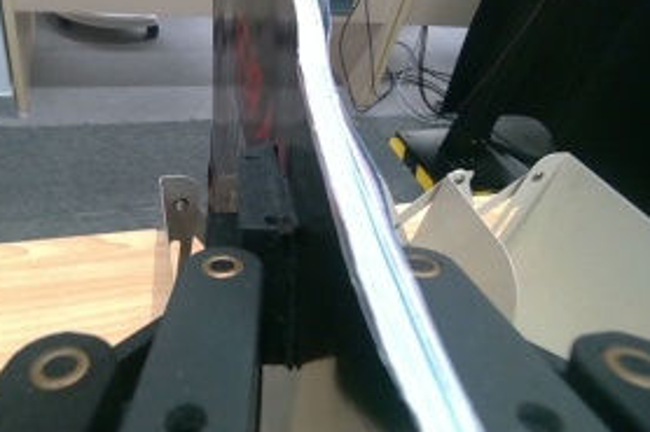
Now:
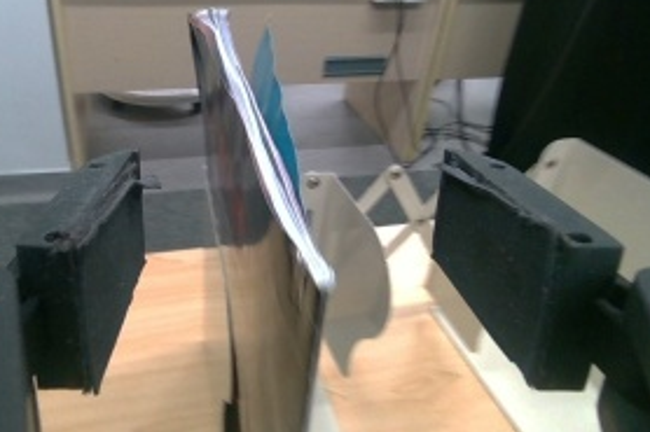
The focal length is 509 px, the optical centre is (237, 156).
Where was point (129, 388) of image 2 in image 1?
hidden
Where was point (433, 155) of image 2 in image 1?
[389, 100]
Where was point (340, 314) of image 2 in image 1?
hidden
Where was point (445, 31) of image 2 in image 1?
out of view
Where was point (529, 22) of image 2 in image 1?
out of view
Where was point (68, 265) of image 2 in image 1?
on the gripper
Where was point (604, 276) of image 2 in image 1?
on the gripper
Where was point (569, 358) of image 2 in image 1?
on the gripper
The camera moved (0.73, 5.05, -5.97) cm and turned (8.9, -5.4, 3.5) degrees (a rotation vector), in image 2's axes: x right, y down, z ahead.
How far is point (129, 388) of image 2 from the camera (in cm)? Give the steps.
Same point in image 1: hidden, so can't triangulate
Estimated depth ≈ 37.9 cm
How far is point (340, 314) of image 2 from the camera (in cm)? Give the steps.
Same point in image 1: hidden, so can't triangulate
Estimated depth ≈ 37.1 cm
